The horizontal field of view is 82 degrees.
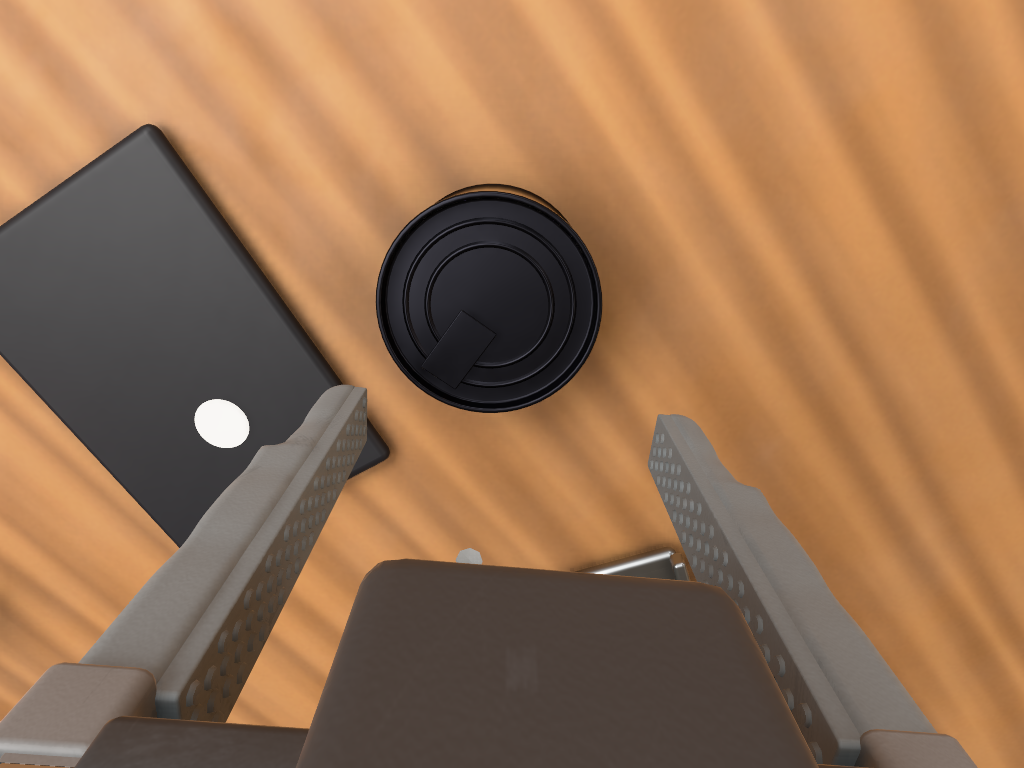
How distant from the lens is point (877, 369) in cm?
24.2

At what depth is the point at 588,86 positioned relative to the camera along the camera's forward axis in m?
0.204

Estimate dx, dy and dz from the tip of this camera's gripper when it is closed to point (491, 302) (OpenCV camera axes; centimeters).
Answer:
(-0.6, -3.8, 2.2)

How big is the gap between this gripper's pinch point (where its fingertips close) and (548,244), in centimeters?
5.8

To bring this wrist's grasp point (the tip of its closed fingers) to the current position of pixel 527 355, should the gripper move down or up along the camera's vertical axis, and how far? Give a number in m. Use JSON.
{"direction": "up", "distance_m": 0.022}

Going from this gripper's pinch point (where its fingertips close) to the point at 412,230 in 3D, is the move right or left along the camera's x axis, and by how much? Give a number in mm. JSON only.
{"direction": "left", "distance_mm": 30}

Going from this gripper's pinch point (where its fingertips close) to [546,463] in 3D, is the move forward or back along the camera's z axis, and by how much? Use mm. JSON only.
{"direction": "forward", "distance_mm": 90}

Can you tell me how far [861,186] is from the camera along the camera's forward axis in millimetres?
216

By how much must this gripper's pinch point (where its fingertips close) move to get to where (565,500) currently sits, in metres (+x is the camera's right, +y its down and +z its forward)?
(0.024, 0.040, 0.096)

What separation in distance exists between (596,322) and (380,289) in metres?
0.069

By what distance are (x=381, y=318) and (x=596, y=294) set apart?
2.69 inches

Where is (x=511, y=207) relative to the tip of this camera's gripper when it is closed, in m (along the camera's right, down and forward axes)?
(0.000, -0.066, 0.011)

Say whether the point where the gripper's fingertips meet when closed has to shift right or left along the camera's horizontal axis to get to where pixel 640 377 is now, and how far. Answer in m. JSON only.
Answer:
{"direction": "right", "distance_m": 0.053}

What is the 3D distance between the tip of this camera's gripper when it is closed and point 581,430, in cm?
8.9

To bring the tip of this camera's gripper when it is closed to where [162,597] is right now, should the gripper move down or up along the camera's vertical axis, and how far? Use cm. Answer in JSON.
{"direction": "down", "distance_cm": 1.8}

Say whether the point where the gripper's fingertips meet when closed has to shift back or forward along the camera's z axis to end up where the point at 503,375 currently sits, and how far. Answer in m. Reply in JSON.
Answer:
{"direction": "forward", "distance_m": 0.031}

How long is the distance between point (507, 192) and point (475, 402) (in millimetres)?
69

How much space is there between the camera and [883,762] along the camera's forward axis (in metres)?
0.070

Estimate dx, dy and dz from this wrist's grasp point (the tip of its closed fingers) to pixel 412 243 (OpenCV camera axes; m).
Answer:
(-0.030, -0.056, 0.015)

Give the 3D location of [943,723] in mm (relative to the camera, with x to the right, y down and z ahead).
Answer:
(229, 180, 315)
